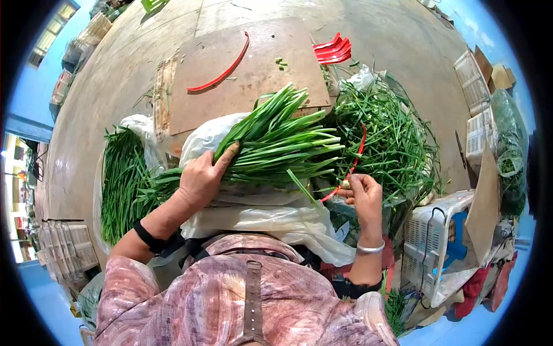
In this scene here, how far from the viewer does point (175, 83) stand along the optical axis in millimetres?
464

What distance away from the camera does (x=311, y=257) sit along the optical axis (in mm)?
378

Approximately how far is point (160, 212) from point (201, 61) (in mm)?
480

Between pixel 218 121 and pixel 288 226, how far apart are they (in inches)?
11.36

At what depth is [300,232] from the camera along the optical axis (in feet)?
1.189

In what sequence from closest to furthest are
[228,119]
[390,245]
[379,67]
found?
1. [228,119]
2. [390,245]
3. [379,67]

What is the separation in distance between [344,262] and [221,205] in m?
0.327

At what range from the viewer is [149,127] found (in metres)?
0.517

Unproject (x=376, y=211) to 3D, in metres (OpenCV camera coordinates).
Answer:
(0.196, 0.068, 0.284)

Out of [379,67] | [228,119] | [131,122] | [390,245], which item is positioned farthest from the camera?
[379,67]

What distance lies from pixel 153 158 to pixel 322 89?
62.8cm

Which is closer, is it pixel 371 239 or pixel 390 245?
pixel 371 239

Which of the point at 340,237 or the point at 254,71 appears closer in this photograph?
the point at 254,71

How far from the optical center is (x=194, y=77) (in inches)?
17.98

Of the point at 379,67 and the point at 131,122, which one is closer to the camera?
the point at 131,122

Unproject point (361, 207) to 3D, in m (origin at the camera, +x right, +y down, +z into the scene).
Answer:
(0.169, 0.060, 0.297)

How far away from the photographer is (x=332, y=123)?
1.825 ft

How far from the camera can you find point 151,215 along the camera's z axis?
27.0 centimetres

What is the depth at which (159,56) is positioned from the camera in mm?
933

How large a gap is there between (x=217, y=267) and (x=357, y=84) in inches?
29.27

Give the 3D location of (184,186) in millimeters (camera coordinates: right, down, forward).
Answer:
(-163, 22, 303)

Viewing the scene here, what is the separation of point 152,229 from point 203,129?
0.815 feet

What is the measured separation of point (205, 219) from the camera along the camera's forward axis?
367mm
